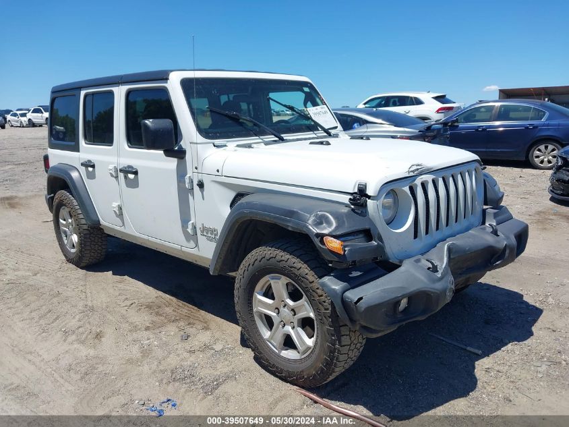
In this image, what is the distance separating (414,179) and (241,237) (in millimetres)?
1245

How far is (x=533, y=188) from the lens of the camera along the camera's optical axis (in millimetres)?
9058

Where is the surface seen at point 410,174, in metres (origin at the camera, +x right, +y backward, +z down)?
(0.78, -3.02, -0.24)

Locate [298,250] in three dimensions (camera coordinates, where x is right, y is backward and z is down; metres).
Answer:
(0.09, -2.98, 0.23)

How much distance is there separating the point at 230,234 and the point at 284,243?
1.48 ft

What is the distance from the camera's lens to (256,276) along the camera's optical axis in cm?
323

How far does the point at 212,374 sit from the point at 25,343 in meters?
1.70

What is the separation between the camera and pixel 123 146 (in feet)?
14.9

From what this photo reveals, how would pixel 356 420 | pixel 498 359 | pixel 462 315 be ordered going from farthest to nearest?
pixel 462 315 > pixel 498 359 > pixel 356 420

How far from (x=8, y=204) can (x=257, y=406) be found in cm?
834

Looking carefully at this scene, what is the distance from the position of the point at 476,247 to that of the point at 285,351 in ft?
4.70

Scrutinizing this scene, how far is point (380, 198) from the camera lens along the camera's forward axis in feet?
9.39

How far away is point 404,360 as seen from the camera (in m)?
3.51

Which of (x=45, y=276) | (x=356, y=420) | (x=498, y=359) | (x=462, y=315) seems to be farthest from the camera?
(x=45, y=276)

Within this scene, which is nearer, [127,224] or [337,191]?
[337,191]

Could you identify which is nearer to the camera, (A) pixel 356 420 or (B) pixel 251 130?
(A) pixel 356 420

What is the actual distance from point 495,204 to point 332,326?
6.25ft

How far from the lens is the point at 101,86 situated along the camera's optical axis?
4866 millimetres

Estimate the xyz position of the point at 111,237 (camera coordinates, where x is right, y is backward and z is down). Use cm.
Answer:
(-253, -712, 35)

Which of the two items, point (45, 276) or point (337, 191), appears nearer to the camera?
point (337, 191)

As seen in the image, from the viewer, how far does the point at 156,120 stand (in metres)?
3.63

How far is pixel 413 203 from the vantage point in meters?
3.07

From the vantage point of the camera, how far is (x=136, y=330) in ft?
13.6
